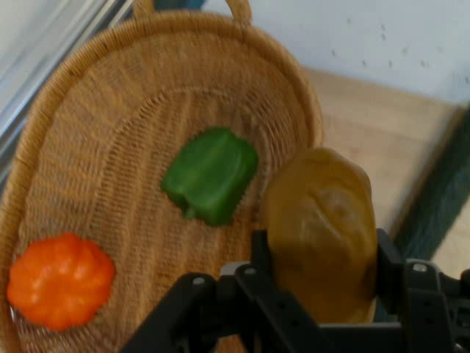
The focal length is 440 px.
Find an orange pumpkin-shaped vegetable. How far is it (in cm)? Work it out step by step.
Position in the image: (59, 278)
Edges: (24, 250), (97, 311)
Span in pixels = √((97 − 24)² + (311 − 250)²) = 95 px
True span ≈ 7.8 cm
Distance = focal length × true span ÷ span in pixels = 440 × 7.8 ÷ 95 = 36.1 cm
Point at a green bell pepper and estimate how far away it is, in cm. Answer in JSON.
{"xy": [211, 174], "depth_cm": 36.8}
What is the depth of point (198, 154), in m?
0.38
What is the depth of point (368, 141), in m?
0.43
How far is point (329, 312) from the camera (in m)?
0.16
